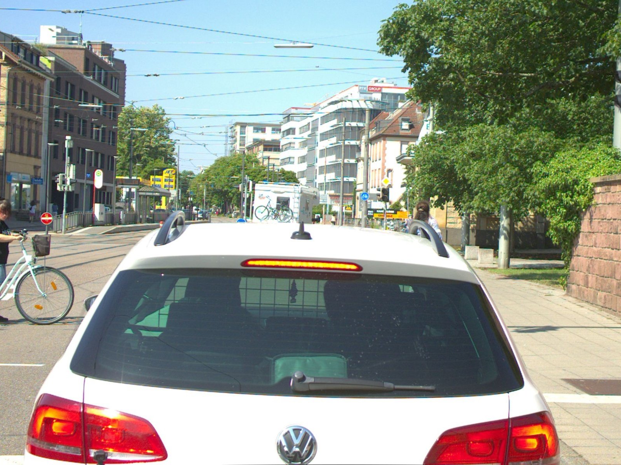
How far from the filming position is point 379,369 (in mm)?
3771

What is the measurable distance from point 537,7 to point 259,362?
20824mm

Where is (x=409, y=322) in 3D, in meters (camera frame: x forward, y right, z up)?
(3.81, 0.28, -0.26)

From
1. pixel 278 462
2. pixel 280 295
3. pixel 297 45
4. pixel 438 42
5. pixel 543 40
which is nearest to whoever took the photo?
pixel 278 462

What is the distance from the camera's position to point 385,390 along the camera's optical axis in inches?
142

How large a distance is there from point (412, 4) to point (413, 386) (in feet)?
81.8

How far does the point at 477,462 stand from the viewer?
3556 mm

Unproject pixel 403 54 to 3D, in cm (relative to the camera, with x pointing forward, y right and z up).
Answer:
(2778, 194, 370)

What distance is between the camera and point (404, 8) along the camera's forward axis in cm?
2793

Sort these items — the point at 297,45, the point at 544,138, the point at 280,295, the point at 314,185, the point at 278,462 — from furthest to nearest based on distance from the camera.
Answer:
the point at 314,185 → the point at 297,45 → the point at 544,138 → the point at 280,295 → the point at 278,462

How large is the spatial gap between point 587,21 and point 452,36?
2609 mm

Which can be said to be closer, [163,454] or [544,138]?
[163,454]

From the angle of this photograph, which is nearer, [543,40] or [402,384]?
[402,384]

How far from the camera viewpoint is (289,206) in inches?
2490

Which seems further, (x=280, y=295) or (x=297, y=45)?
(x=297, y=45)

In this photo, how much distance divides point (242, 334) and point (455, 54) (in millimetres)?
24884

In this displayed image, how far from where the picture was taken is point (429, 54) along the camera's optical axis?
27.7 meters

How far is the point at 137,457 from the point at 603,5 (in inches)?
978

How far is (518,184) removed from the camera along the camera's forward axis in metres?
39.4

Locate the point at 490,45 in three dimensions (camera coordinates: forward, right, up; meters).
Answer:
(26.84, 3.65, 3.75)

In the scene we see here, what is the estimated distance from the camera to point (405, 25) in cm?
2765

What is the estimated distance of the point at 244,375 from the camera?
145 inches

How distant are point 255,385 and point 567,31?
2511cm
